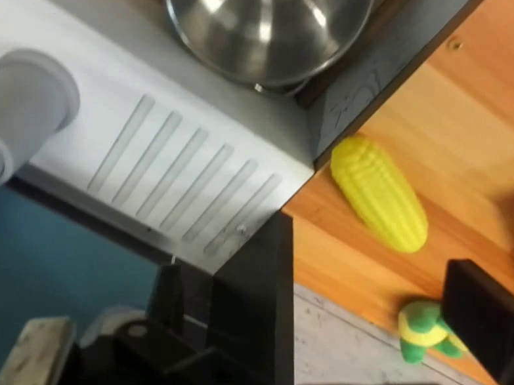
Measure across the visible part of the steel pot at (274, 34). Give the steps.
Real span ≈ 10.3 cm
Opposite edges: (181, 42), (354, 42)
Span in the image = 354 − 181 = 173 px
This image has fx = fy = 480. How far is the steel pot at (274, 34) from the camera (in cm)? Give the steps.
Distance = focal length × real span ÷ span in the image = 480 × 10.3 ÷ 173 = 28.6 cm
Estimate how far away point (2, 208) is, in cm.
24.5
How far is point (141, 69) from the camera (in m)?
0.27
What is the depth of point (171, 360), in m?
0.10
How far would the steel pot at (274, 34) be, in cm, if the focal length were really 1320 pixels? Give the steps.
Distance = focal length × real span ÷ span in the image = 1320 × 10.3 ÷ 173 = 78.6 cm
